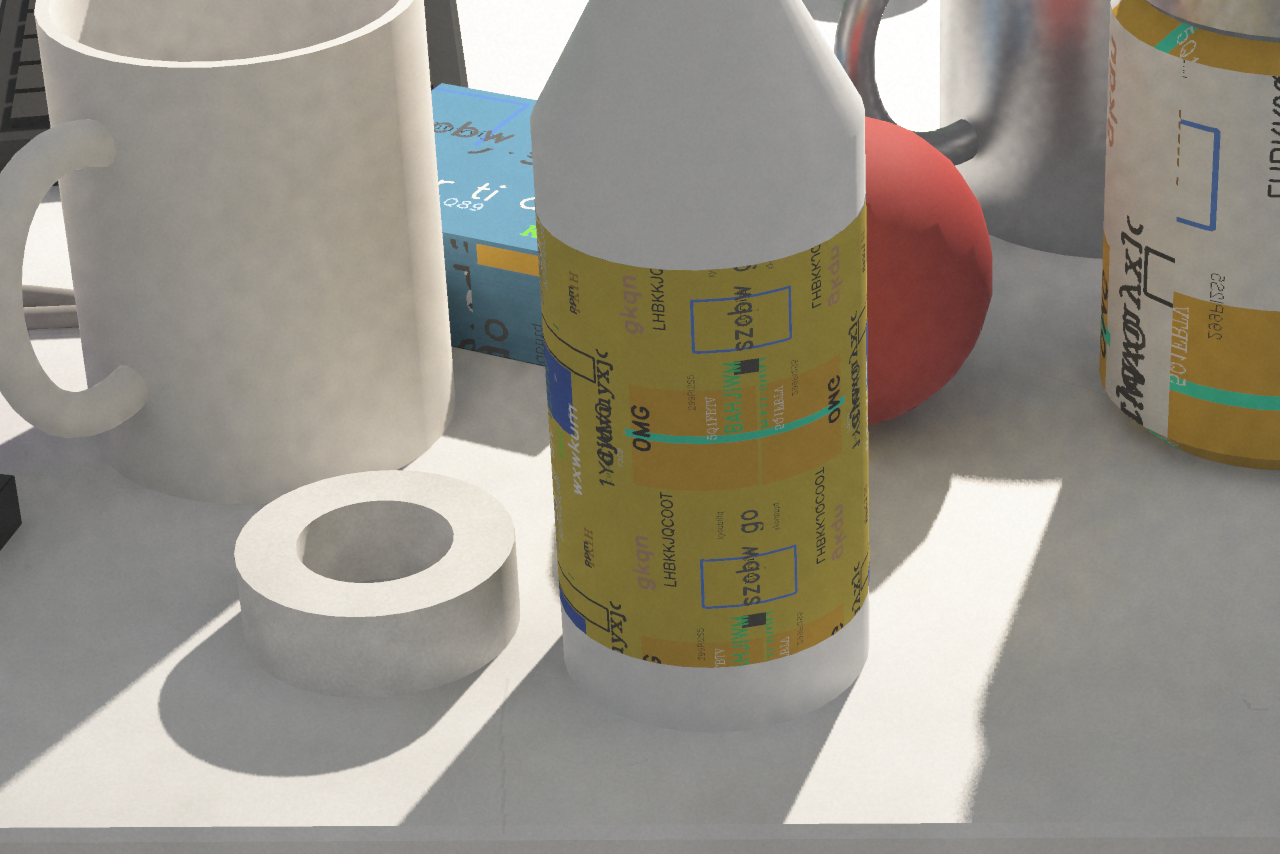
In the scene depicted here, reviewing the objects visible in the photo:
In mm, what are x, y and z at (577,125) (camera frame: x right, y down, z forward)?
(-11, -54, 587)

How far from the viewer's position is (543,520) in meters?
0.707

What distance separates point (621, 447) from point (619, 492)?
0.40 inches

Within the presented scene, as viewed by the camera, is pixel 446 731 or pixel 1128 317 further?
pixel 1128 317

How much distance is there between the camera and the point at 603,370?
1.979 ft

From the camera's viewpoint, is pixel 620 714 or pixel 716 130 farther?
pixel 620 714

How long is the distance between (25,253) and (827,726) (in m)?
0.292

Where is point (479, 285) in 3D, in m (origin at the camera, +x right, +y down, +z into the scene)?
(-0.037, -0.033, 0.764)

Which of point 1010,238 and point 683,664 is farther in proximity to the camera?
point 1010,238

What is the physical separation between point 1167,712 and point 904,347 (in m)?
0.108

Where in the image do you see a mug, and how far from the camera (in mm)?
[237, 241], 686 mm

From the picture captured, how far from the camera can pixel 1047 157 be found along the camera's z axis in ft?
2.610

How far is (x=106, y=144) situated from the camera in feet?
2.233

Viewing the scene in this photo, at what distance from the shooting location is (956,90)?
31.98 inches

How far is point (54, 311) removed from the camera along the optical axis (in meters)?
0.791

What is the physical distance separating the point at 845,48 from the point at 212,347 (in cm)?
17.8

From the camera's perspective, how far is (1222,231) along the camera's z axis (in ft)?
2.239

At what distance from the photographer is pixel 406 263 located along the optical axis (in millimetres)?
711
